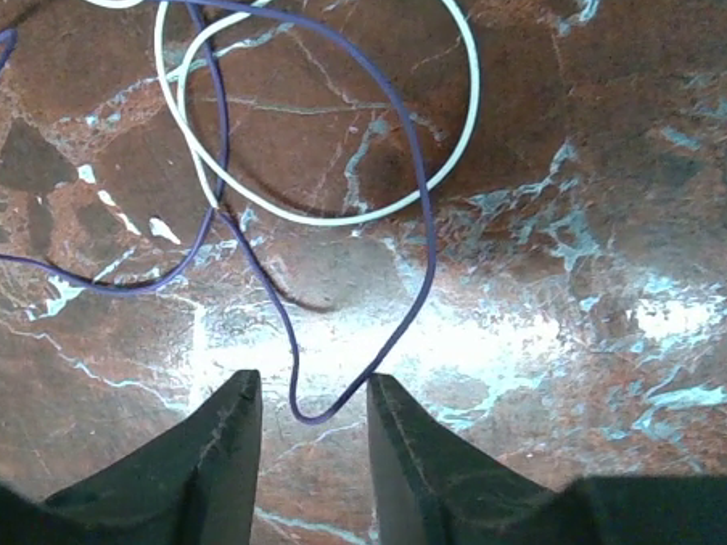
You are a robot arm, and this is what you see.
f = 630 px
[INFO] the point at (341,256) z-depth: 18.5 cm
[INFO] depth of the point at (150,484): 7.5 cm
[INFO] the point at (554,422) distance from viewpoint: 19.1 cm
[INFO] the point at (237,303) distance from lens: 19.8 cm
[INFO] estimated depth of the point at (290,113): 17.4 cm
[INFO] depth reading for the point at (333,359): 19.9 cm
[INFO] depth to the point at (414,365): 19.4 cm
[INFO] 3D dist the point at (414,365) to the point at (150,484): 12.6 cm
